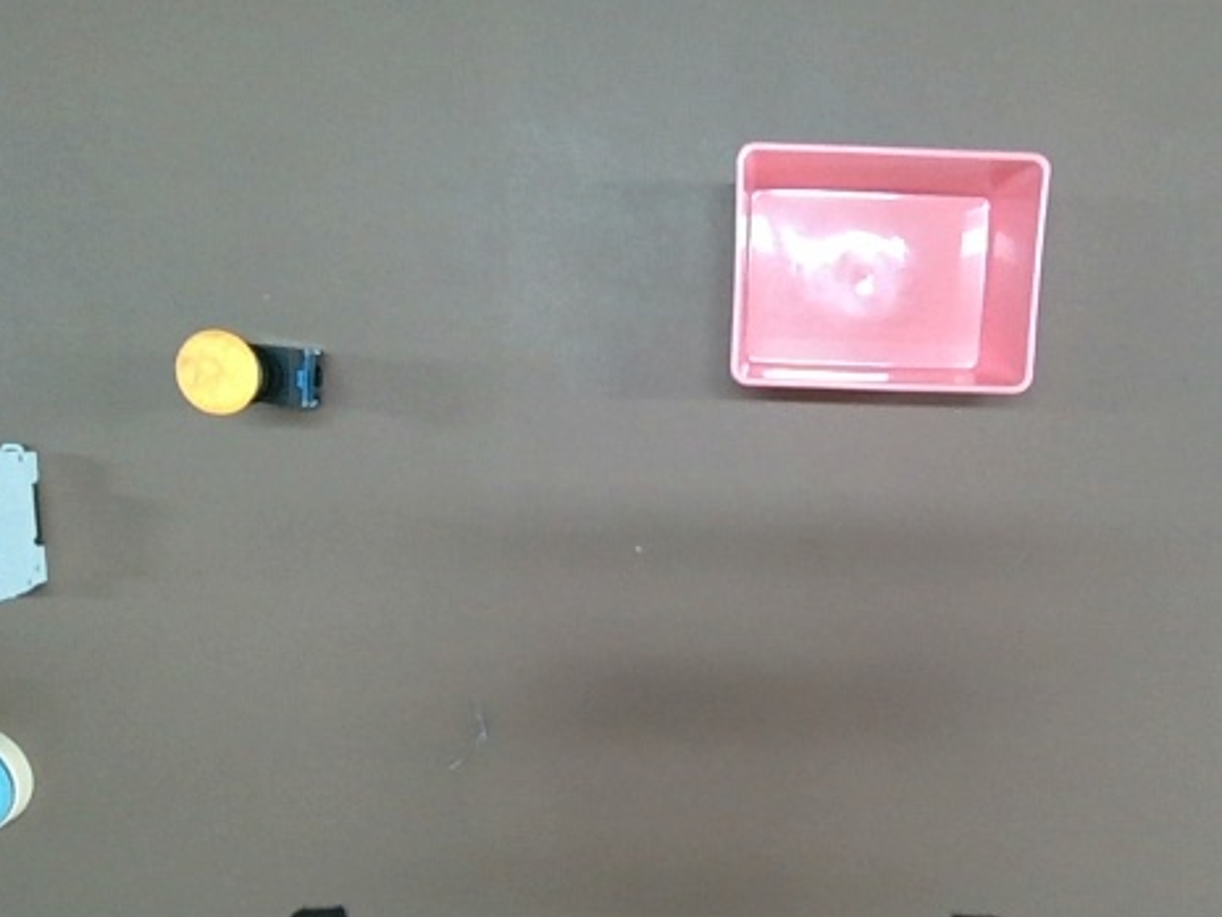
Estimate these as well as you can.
1. Tell me how wide the yellow button at (222, 371) is.
3.9 cm
2. Do you think the pink box at (886, 258) or the yellow button at (222, 371) is closer to the camera?
The yellow button
